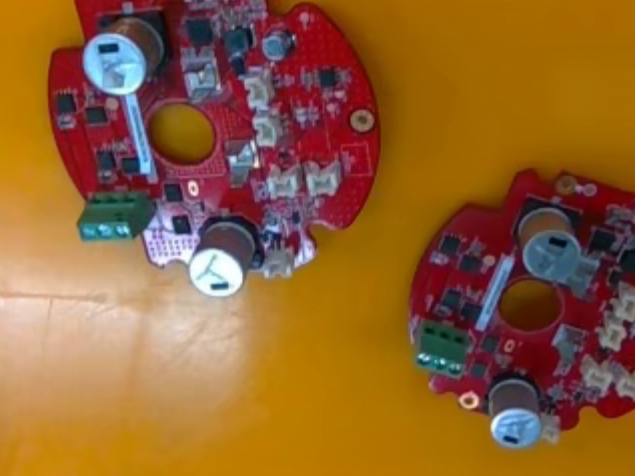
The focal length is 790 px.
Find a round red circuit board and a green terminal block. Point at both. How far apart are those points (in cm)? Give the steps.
Round red circuit board: pixel (621, 317), depth ≈ 23.8 cm
Green terminal block: pixel (107, 215), depth ≈ 21.7 cm
Gap in the image plane ≈ 15.3 cm
Depth gap = 23.8 − 21.7 = 2.1 cm
Distance = √(gap in the image plane² + depth gap²) = √(15.3² + 2.1²) = 15.4 cm
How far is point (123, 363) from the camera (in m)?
0.26
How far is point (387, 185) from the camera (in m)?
0.24
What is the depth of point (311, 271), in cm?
24.7
